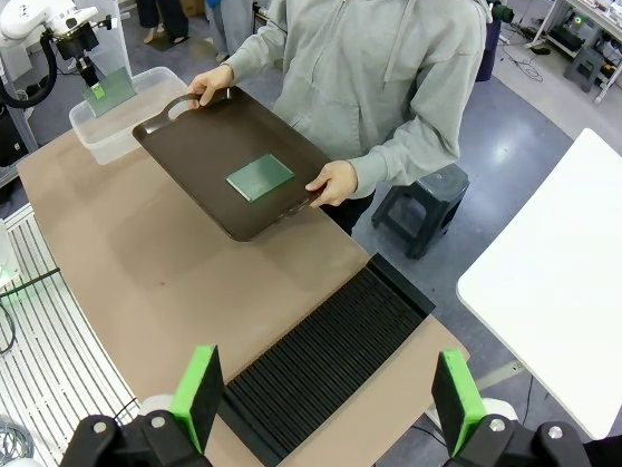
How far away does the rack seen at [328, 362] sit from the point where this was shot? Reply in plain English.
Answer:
The camera is 30.1 inches from the rack seen at [328, 362].
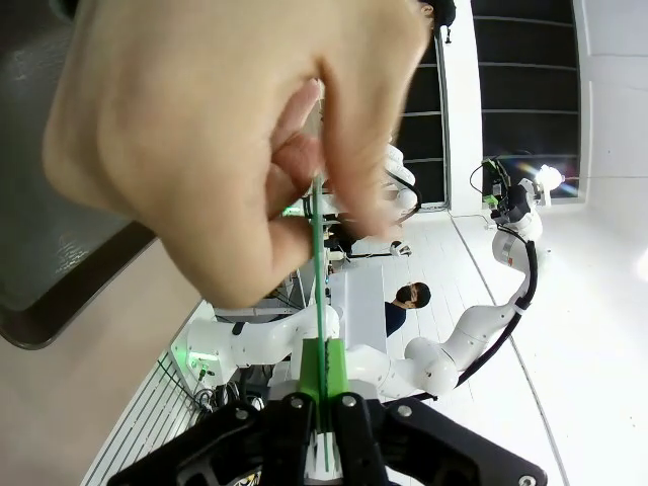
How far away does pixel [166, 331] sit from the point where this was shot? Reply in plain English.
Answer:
The camera is 24.2 inches from pixel [166, 331].
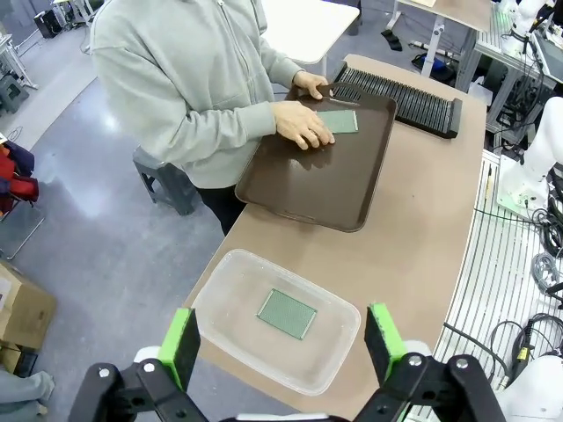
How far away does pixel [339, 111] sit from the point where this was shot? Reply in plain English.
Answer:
The camera is 30.5 inches from pixel [339, 111].
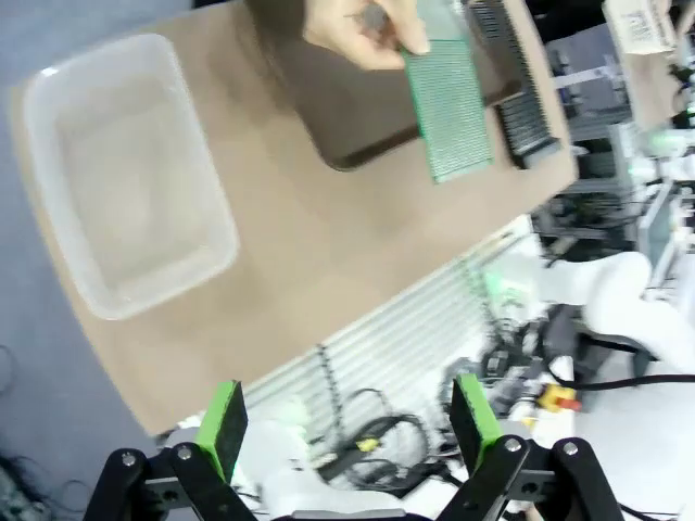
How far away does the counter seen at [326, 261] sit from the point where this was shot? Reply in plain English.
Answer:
The camera is 25.3 inches from the counter seen at [326, 261].
